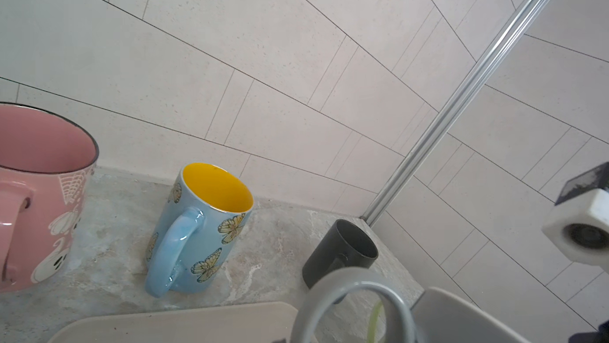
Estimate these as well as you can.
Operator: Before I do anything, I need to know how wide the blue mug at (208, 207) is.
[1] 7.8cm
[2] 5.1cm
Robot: [1] 7.8cm
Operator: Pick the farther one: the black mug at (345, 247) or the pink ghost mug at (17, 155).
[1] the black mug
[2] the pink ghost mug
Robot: [1] the black mug
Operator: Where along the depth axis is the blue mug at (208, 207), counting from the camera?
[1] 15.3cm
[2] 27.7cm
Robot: [2] 27.7cm
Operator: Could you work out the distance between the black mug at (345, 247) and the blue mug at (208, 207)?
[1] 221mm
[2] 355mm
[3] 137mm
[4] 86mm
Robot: [1] 221mm
